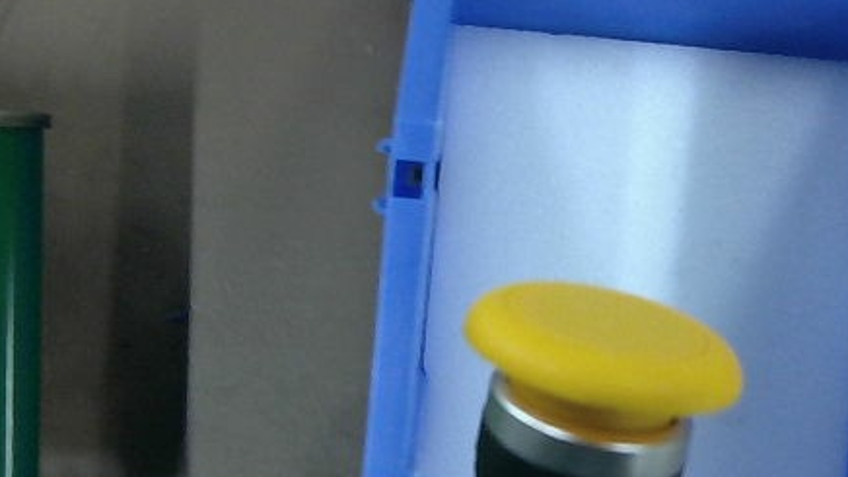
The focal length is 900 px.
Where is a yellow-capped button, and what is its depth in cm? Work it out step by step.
Position in the image: (605, 363)
Opposite edges: (466, 331), (735, 398)
Apparent size = √((735 - 466)² + (398 - 331)²) = 277 px
Physical size ≈ 4.4 cm
Distance = focal length × physical size / apparent size = 900 × 4.4 / 277 = 14.3 cm
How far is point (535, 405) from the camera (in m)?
0.140
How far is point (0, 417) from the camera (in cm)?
31.3
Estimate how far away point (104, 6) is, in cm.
37.5
